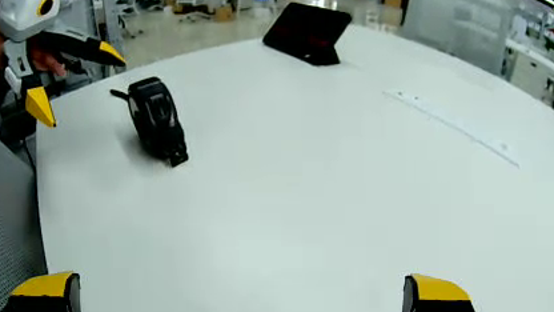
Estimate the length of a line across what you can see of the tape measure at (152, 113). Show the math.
True span ≈ 11.1 cm
Endpoints: (135, 83), (181, 163)
Span in the image = √((181 - 135)² + (163 - 83)²) = 92 px
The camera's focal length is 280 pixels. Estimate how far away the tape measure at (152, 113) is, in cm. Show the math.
Depth = focal length · true span / span in the image = 280 · 11.1 / 92 = 33.8 cm
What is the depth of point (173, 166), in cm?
32.1
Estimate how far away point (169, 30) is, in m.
3.928
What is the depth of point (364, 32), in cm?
88.4
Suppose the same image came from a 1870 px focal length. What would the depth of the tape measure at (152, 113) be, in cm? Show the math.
Depth = focal length · true span / span in the image = 1870 · 11.1 / 92 = 225.6 cm
